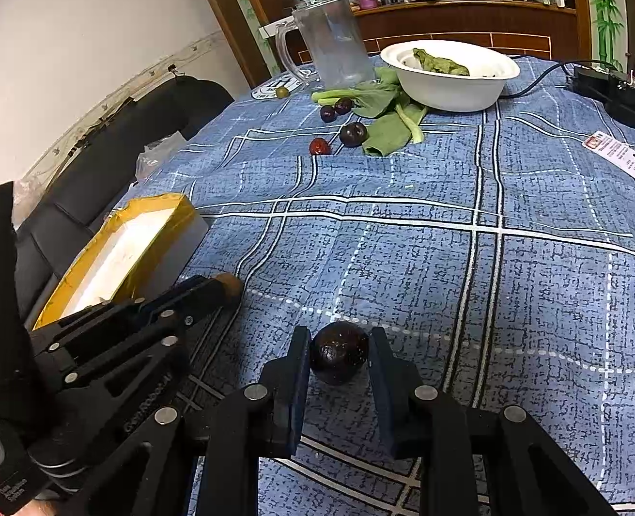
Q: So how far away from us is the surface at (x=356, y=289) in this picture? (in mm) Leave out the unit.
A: 171
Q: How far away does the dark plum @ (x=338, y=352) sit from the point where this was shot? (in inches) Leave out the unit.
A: 4.3
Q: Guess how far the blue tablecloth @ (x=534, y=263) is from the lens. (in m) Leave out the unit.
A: 0.135
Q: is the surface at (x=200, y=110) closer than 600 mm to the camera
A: nope
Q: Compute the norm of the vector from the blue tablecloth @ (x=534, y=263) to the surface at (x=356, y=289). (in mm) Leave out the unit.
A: 106
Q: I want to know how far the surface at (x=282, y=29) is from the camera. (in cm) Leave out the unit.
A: 32.9
